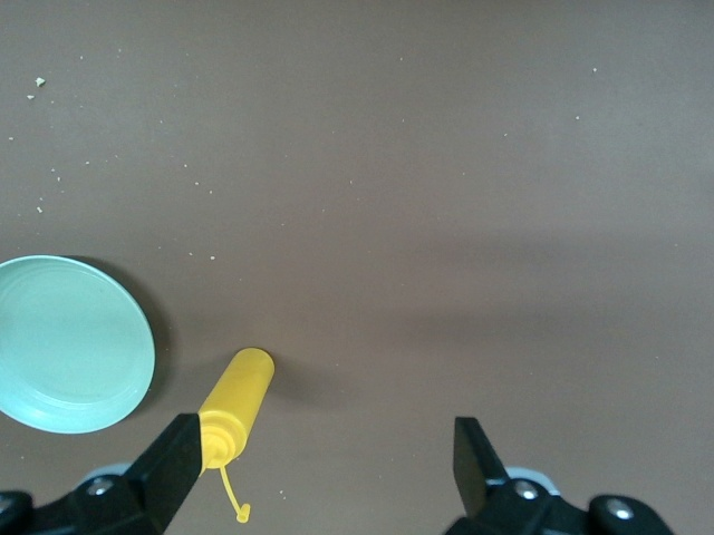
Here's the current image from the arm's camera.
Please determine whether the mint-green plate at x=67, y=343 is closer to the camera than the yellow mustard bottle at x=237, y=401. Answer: No.
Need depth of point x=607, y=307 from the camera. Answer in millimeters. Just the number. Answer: 467
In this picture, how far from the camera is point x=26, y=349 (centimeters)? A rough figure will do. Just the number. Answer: 46
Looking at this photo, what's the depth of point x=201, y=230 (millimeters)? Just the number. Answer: 441
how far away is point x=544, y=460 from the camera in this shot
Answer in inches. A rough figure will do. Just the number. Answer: 20
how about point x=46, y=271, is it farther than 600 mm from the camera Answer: No.
